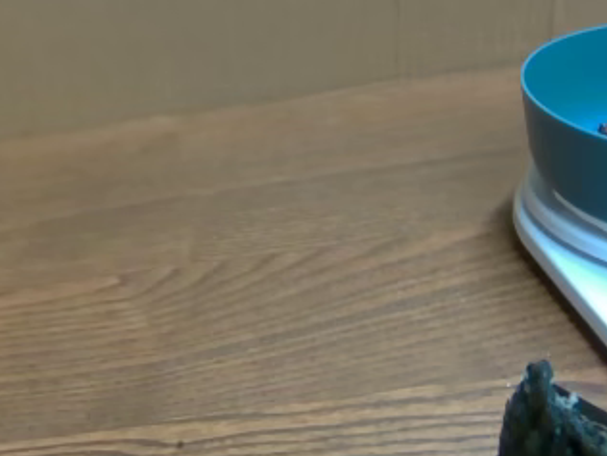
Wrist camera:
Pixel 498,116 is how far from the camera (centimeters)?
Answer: 53.6 cm
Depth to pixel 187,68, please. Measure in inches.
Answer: 23.0 in
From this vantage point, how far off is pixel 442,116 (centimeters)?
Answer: 54.5 cm
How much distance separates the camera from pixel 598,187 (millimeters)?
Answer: 304 mm
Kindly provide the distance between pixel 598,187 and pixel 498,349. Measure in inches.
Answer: 3.5 in
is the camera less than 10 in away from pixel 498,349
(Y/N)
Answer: N
